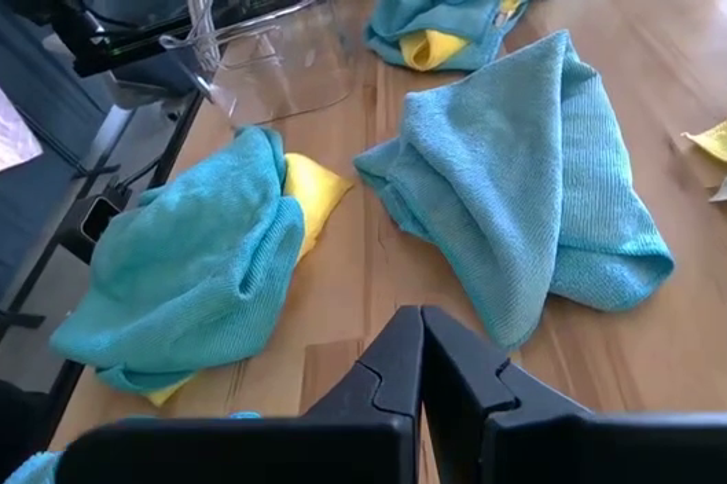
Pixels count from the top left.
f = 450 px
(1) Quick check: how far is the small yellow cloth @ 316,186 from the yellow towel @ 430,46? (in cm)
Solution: 19.3 centimetres
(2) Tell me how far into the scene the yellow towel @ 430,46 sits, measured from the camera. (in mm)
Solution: 433 millimetres
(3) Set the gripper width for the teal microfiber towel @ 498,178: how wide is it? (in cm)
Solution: 13.1 centimetres
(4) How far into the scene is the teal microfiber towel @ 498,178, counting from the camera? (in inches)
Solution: 10.5 inches
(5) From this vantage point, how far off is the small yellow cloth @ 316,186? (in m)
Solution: 0.359 metres
